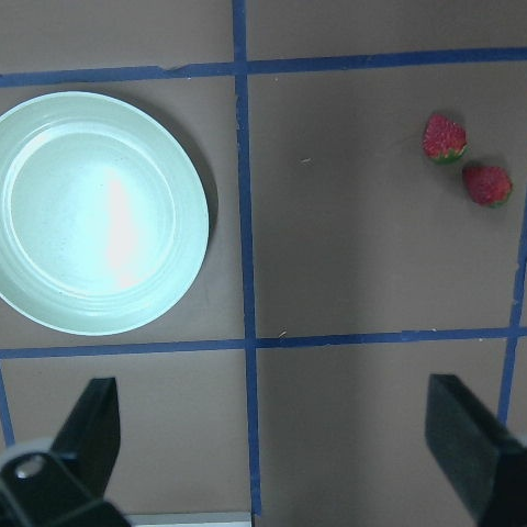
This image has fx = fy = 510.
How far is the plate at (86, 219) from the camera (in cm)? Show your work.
Actual size ~ 19.8 cm
Edge pixels: (1, 296), (166, 131)
Apparent size = sqrt((166 - 1)**2 + (296 - 131)**2) = 233 px
Distance = focal length * actual size / apparent size = 510 * 19.8 / 233 = 43.3 cm
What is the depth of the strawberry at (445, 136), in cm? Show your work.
Actual size ~ 3.2 cm
Edge pixels: (433, 161), (453, 121)
Apparent size = sqrt((453 - 433)**2 + (161 - 121)**2) = 45 px
Distance = focal length * actual size / apparent size = 510 * 3.2 / 45 = 36.3 cm
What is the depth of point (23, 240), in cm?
43.4
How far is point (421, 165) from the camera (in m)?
0.420
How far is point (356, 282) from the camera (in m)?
0.452
